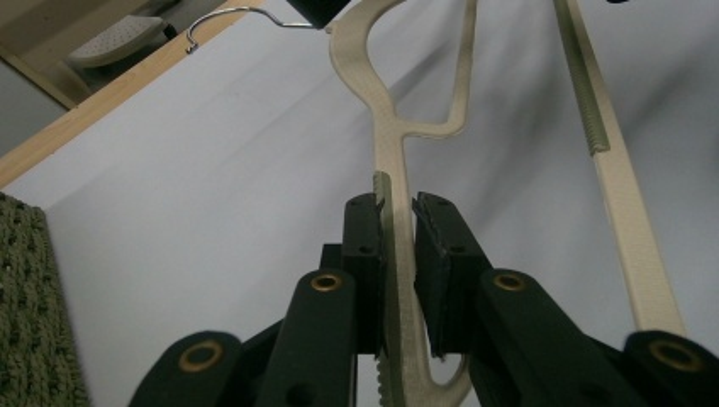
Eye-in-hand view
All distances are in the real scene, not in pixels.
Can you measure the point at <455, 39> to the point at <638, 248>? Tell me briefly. 8.7 inches or so.
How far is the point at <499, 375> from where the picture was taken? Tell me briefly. Roughly 2.6 inches from the viewpoint.
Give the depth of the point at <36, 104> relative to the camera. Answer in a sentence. I'd estimate 43.9 inches.
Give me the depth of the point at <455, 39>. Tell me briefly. Roughly 10.5 inches.
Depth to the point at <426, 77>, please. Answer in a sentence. Its depth is about 10.1 inches.
